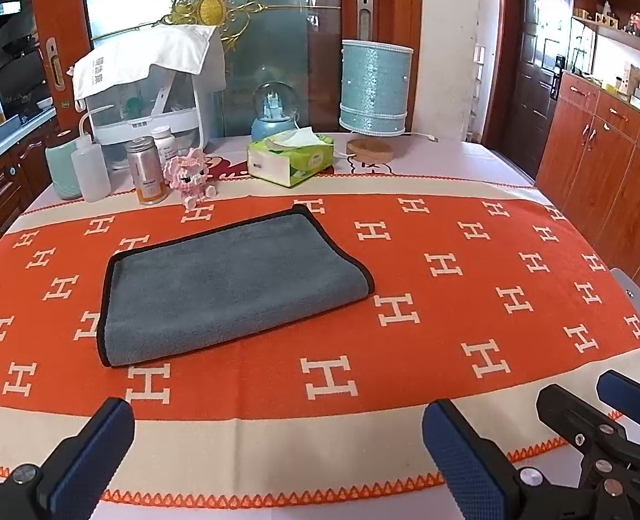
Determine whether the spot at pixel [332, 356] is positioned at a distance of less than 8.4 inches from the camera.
No
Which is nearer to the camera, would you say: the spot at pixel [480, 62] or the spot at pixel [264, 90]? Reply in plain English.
In the comparison between the spot at pixel [480, 62] and the spot at pixel [264, 90], the closer to the camera is the spot at pixel [264, 90].
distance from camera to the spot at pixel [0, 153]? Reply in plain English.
Relative to the camera, the spot at pixel [0, 153] sits at a depth of 40.9 inches.
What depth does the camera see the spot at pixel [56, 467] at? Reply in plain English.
The spot at pixel [56, 467] lies at roughly 2.2 inches from the camera.
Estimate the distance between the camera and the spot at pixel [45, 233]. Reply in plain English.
The depth of the spot at pixel [45, 233] is 18.8 inches.
